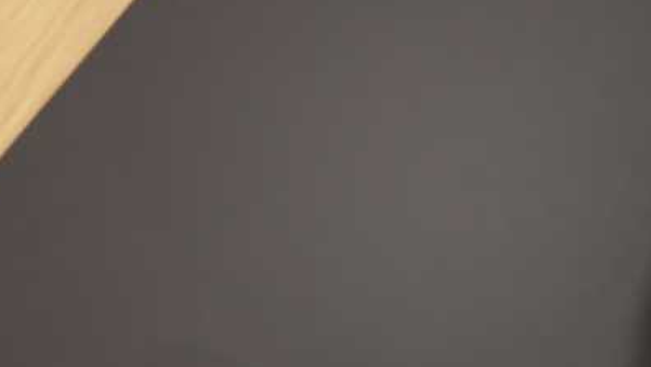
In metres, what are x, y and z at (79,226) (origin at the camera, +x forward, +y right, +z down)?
(0.170, -0.060, 0.011)

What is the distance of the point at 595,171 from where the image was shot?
17.9 cm

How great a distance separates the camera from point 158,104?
180 millimetres

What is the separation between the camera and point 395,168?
0.177 metres

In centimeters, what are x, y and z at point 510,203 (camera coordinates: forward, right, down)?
(17.5, 5.0, 0.5)

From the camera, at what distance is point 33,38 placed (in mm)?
185

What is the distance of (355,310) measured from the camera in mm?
166

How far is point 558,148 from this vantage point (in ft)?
0.592

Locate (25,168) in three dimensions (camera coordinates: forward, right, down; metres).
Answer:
(0.174, -0.074, -0.004)

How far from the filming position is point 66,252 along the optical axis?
0.168m

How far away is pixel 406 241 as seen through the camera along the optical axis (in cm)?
17.1

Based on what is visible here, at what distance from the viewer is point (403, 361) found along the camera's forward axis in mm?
163
